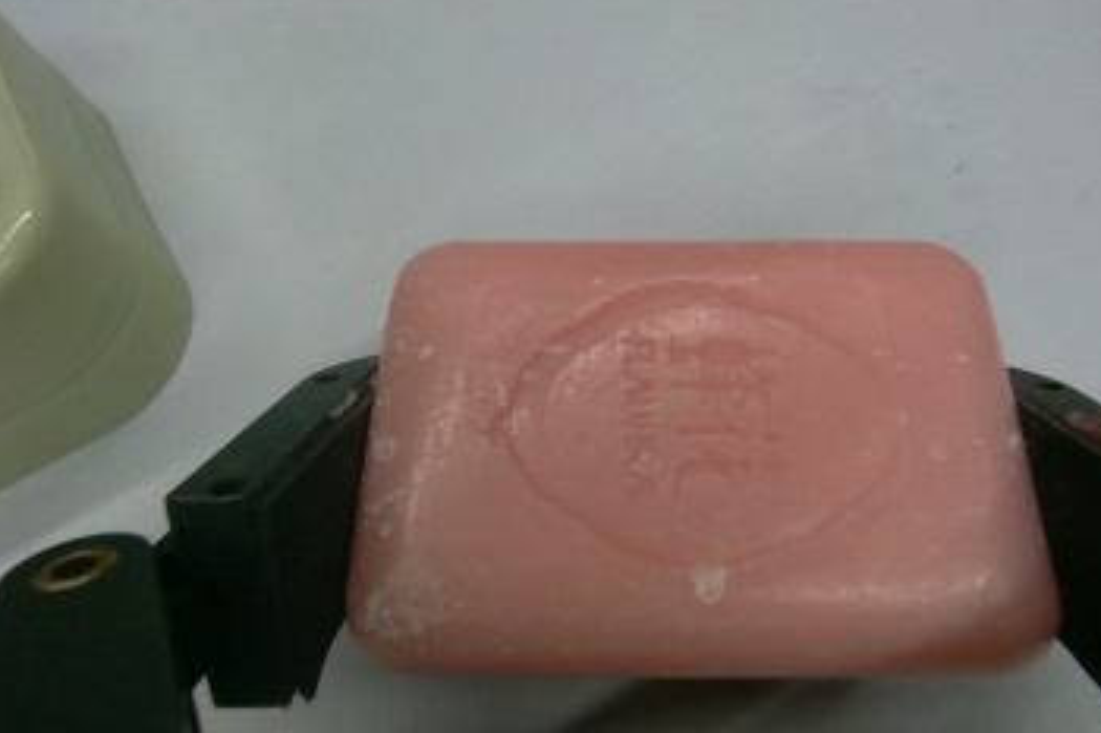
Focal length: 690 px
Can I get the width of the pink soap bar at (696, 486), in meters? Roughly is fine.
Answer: 0.05 meters
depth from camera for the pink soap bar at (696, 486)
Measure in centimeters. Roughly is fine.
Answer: 7 centimeters
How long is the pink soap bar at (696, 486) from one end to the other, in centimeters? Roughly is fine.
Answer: 7 centimeters
